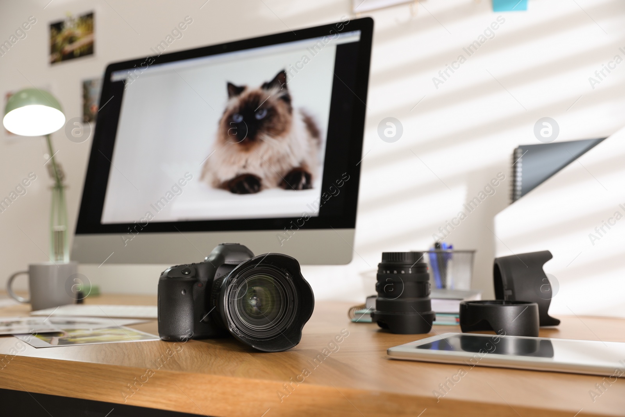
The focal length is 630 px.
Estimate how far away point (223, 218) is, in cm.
103.9
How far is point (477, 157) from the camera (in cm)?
120.3
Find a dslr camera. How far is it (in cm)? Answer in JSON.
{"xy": [236, 299], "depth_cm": 73.2}
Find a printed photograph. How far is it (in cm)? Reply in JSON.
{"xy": [86, 336], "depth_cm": 81.8}
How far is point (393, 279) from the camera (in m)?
0.835
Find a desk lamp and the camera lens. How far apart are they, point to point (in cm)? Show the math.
Desk lamp: at (43, 123), depth ≈ 129.1 cm
Camera lens: at (265, 302), depth ≈ 75.2 cm
Offset across the image ≈ 57.2 cm
Depth offset = 129.1 - 75.2 = 53.9 cm
Straight-line distance = √(offset across the image² + depth offset²) = √(57.2² + 53.9²) = 78.6 cm
